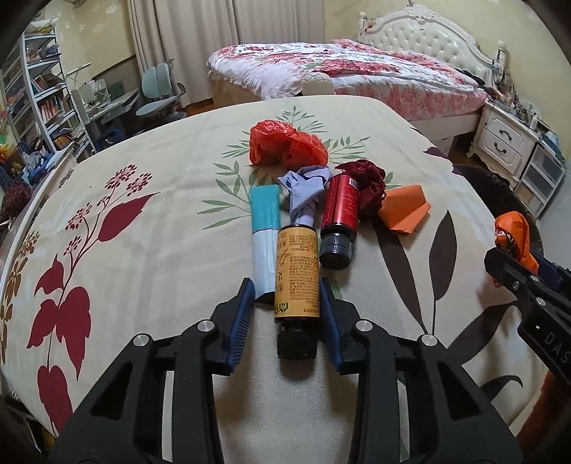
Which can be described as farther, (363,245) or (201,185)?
(201,185)

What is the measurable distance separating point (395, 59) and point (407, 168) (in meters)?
1.61

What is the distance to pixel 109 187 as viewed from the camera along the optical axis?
23.1 centimetres

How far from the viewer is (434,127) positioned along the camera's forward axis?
2.968 feet

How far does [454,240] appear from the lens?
142 millimetres

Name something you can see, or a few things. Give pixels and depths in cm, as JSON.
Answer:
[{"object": "teal tube", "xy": [264, 232], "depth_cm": 13.6}, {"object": "leaf-printed cloth", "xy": [150, 257], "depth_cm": 15.0}]

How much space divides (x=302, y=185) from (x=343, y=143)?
0.12 meters

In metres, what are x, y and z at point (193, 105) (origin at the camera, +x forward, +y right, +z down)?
(2.342, -1.208, -1.620)

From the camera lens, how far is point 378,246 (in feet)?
0.47

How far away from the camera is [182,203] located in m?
0.19

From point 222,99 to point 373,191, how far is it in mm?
1974

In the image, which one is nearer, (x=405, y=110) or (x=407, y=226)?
(x=407, y=226)

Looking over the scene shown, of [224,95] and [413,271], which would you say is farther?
[224,95]

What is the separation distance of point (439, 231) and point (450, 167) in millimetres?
125

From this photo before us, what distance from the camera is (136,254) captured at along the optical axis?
15.3cm

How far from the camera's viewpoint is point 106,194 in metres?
0.22

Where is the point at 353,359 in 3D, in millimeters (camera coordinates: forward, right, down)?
(63, 23, 44)

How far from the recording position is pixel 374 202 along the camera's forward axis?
140mm
